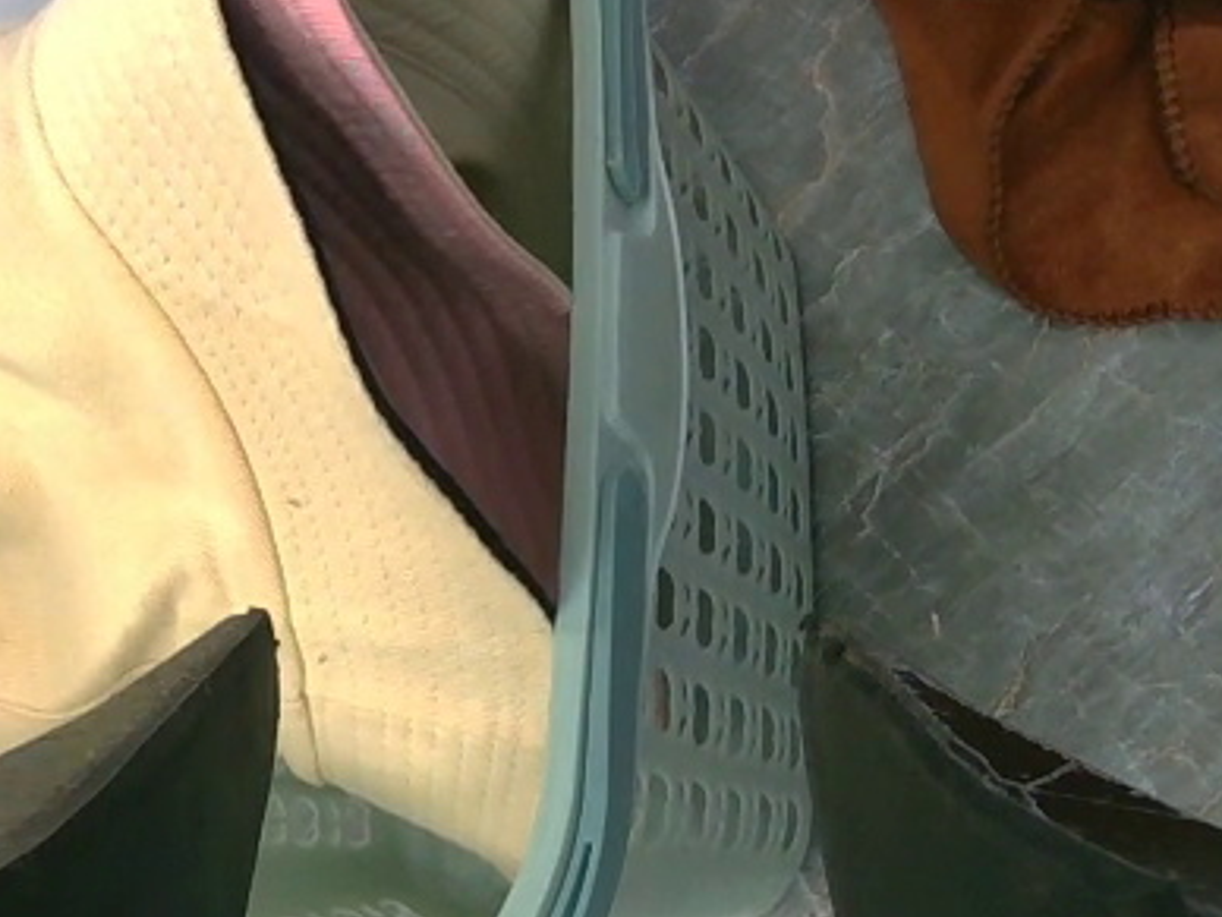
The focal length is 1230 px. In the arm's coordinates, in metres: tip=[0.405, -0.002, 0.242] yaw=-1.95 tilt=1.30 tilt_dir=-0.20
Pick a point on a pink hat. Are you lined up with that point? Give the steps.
Pink hat: at (407, 263)
Spot straight below the gripper: (1003, 825)
Error right in the picture ≈ -0.035 m
Error up in the picture ≈ 0.075 m
Picture right, in the arm's axes = (cos(yaw), sin(yaw)) = (cos(-1.95), sin(-1.95)) = (-0.370, -0.929)
Picture up, in the arm's axes = (-sin(yaw), cos(yaw)) = (0.929, -0.370)
Move = error right × picture right + error up × picture up = -0.035 × (-0.370, -0.929) + 0.075 × (0.929, -0.370) = (0.083, 0.005) m
Target = tip + move = (0.405, -0.002) + (0.083, 0.005) = (0.488, 0.003) m
Distance to move = √(0.083² + 0.005²) = 0.083 m
Lined up (within 0.02 m)? 0.083 ≥ 0.02, so no
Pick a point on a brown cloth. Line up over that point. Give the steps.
Brown cloth: at (1119, 7)
Spot straight below the gripper: (1003, 825)
Error right in the picture ≈ 0.069 m
Error up in the picture ≈ 0.213 m
Picture right, in the arm's axes = (cos(yaw), sin(yaw)) = (cos(-1.95), sin(-1.95)) = (-0.370, -0.929)
Picture up, in the arm's axes = (-sin(yaw), cos(yaw)) = (0.929, -0.370)
Move = error right × picture right + error up × picture up = 0.069 × (-0.370, -0.929) + 0.213 × (0.929, -0.370) = (0.172, -0.143) m
Target = tip + move = (0.405, -0.002) + (0.172, -0.143) = (0.577, -0.145) m
Distance to move = √(0.172² + (-0.143)²) = 0.224 m
Lined up to begin with (within 0.02 m)? 0.224 ≥ 0.02, so no
